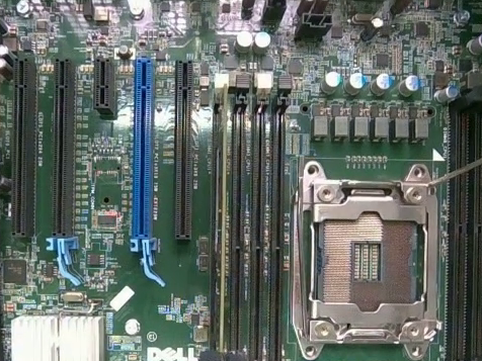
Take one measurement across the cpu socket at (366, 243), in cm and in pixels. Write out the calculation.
Real span: about 8.4 cm
Edges: (366, 181), (366, 343)
Span in pixels = 343 - 181 = 162 px
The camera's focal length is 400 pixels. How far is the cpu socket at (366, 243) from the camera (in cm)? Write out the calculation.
Distance = focal length * real span / span in pixels = 400 * 8.4 / 162 = 20.7 cm
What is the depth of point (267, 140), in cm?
20.7
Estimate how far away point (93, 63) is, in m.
0.20
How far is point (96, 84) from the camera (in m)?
0.20
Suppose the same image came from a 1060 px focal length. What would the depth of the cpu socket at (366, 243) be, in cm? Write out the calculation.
Distance = focal length * real span / span in pixels = 1060 * 8.4 / 162 = 55.0 cm
